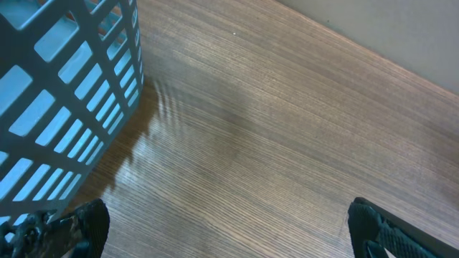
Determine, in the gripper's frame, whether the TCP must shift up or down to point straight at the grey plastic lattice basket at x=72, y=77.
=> up
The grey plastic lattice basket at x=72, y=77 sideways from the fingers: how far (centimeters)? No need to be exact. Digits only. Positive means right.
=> -10
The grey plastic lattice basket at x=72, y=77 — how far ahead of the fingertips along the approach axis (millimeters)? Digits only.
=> 73
